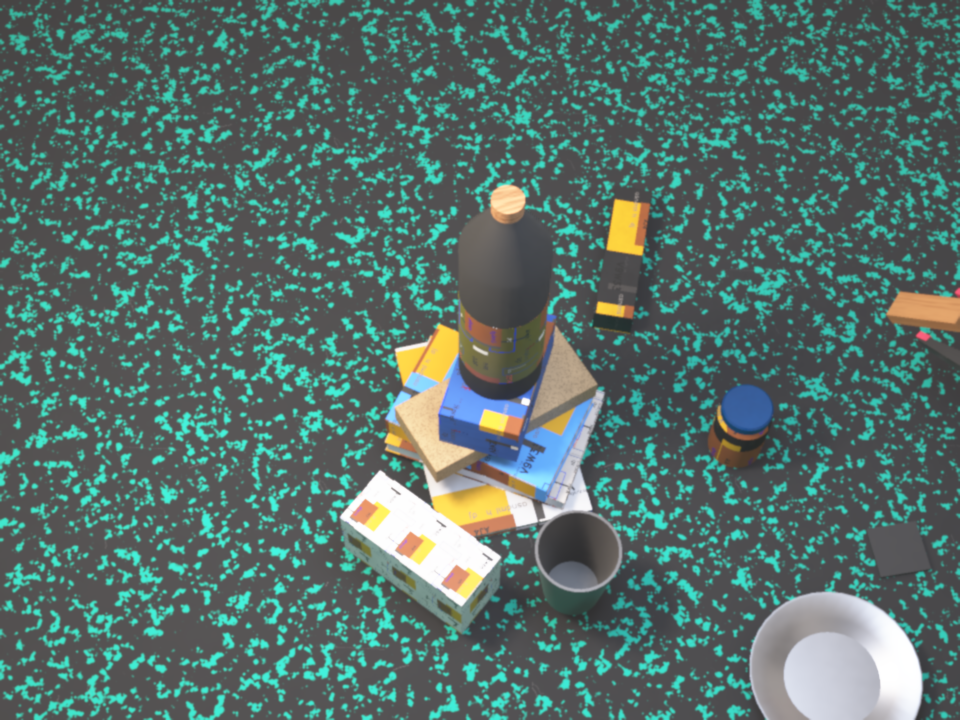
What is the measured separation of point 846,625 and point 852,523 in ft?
0.403

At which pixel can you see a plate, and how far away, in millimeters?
(834, 662), 1689 millimeters

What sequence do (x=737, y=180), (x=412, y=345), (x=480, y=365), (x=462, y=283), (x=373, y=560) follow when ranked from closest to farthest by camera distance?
(x=462, y=283) → (x=480, y=365) → (x=373, y=560) → (x=412, y=345) → (x=737, y=180)

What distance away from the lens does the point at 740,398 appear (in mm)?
1724

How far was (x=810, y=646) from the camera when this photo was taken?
169.6 centimetres

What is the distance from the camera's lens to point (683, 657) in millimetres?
1693

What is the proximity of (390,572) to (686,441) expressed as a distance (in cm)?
37.4

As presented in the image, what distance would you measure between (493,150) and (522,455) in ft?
1.490

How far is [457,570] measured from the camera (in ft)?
5.373

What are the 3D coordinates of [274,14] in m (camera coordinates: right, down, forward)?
(-0.271, -0.455, 2.092)

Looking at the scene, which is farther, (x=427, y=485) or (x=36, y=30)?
(x=36, y=30)

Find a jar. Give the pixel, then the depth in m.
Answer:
(740, 426), 1.709 m

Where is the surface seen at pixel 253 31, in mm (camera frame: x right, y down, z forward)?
(-296, -430, 2078)

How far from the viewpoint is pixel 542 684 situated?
5.506 ft

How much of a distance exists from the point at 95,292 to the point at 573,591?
69.7 centimetres

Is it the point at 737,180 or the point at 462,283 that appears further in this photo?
the point at 737,180

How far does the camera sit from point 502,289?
1.446 meters

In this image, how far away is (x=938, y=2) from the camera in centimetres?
211.3

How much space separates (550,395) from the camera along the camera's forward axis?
68.06 inches
